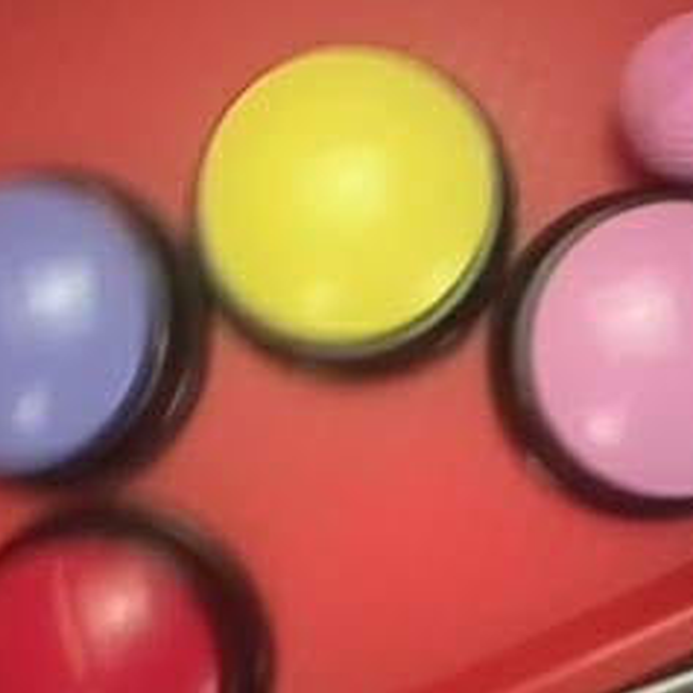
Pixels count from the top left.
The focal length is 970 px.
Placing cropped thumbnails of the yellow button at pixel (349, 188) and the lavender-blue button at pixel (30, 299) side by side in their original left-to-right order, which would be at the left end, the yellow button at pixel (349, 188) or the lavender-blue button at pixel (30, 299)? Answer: the lavender-blue button
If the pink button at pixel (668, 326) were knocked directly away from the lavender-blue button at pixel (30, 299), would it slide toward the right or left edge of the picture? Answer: right
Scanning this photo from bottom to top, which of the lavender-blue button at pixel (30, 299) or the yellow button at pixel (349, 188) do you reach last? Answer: the yellow button
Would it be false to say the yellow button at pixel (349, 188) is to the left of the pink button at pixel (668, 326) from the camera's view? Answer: no
